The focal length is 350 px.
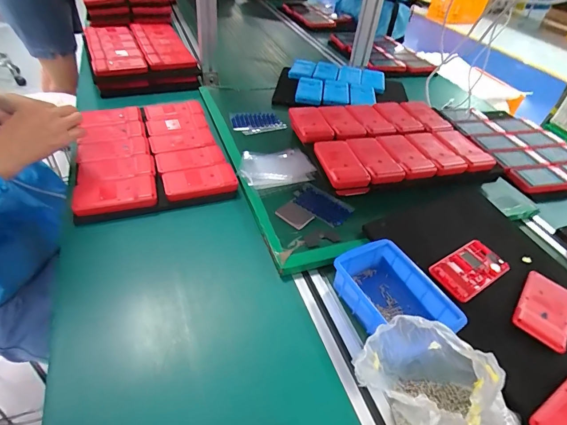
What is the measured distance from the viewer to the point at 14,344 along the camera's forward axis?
1.909 feet

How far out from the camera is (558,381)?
40.6 cm

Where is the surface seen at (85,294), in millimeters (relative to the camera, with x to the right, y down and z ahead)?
(-424, 176, 762)

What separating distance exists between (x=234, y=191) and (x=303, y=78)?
46.7cm

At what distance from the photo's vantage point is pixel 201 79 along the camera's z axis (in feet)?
2.983

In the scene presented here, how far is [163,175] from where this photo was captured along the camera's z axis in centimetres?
60.1

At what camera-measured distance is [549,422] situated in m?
0.362

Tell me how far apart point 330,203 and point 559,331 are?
0.346 metres

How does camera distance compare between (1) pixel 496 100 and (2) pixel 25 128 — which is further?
(1) pixel 496 100

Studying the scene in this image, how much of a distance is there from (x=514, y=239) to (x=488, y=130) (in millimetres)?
391

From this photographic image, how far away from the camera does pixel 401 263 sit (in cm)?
48.3

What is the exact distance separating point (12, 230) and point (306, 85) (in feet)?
2.261

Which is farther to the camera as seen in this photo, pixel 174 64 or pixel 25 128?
pixel 174 64

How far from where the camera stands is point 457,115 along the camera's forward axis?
89.9cm

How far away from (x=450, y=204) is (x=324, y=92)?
1.450ft

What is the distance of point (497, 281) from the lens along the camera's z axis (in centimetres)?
50.0

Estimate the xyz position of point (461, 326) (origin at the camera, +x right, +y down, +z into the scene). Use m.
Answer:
(0.206, 0.132, 0.411)

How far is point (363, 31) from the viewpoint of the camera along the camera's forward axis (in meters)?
1.005

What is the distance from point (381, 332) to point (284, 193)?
0.309 m

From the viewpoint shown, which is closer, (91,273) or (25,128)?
(25,128)

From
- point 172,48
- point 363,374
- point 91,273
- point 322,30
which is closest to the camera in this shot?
point 363,374

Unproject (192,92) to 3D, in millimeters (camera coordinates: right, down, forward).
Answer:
(-230, -304, 900)

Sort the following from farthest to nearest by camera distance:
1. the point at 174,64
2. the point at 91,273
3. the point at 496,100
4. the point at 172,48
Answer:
the point at 496,100 → the point at 172,48 → the point at 174,64 → the point at 91,273
